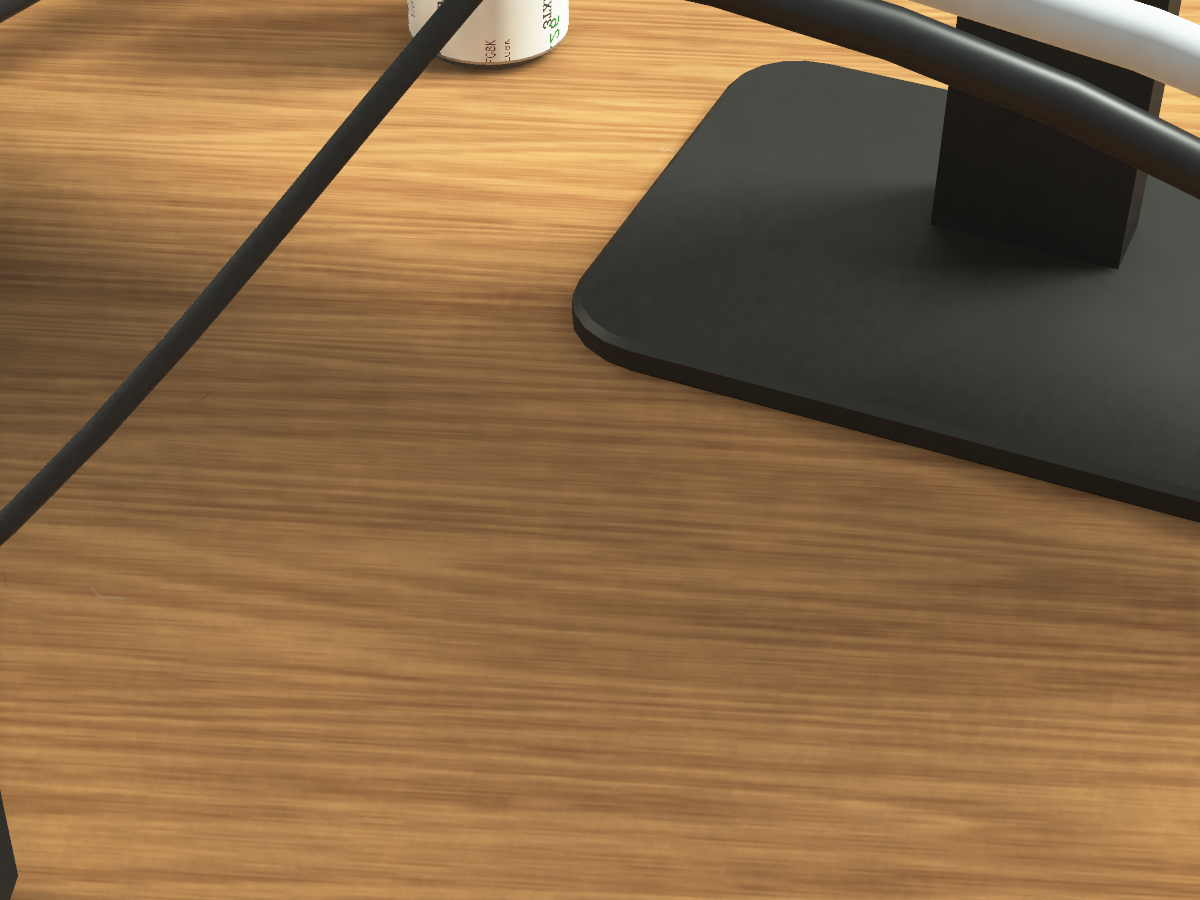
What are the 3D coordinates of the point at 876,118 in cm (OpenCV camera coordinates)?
(8.6, -10.3, 71.2)

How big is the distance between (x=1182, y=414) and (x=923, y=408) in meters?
0.067

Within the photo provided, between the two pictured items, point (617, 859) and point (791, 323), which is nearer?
point (617, 859)

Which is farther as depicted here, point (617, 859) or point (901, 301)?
point (901, 301)

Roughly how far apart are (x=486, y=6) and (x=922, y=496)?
0.243 meters

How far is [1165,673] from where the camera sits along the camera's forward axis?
536 millimetres

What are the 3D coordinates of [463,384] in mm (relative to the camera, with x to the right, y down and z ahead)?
(-37, -18, 619)

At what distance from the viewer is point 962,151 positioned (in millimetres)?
647

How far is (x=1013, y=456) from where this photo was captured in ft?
1.928

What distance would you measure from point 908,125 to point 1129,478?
0.569 feet

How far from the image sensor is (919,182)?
26.91 inches

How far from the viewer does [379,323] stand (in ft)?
2.099

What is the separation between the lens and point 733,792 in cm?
50.5

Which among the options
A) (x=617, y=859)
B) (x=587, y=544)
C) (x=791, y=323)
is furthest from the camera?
(x=791, y=323)

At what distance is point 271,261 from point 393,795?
0.212 metres

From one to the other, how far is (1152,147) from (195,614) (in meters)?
0.296

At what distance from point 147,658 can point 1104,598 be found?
228 mm

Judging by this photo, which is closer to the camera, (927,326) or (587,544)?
(587,544)

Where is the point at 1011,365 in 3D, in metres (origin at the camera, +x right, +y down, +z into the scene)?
(0.110, -0.023, 0.613)

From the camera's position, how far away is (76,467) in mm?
355

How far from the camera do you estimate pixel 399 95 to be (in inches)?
12.78

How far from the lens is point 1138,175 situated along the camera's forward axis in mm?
636

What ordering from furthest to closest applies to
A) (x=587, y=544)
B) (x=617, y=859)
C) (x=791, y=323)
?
(x=791, y=323)
(x=587, y=544)
(x=617, y=859)
